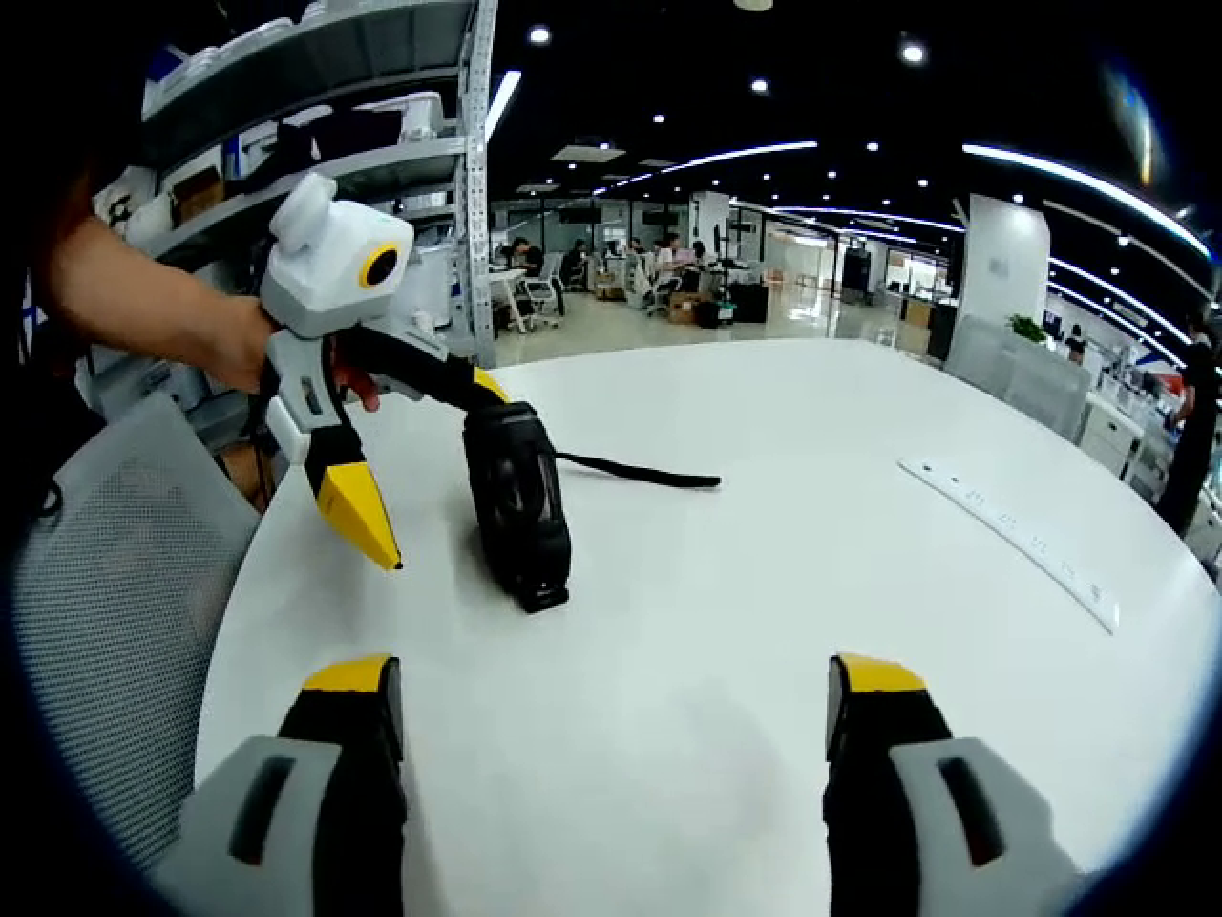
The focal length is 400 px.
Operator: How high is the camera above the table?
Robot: 16.5 cm.
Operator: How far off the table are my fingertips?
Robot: 4.7 cm.
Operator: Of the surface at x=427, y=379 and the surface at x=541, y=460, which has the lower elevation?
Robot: The surface at x=541, y=460.
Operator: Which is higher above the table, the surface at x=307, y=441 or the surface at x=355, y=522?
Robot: The surface at x=307, y=441.
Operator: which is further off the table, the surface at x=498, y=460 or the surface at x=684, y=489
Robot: The surface at x=498, y=460.
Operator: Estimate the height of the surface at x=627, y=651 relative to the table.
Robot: 0.0 cm.
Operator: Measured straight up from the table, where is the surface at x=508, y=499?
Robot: 5.8 cm.
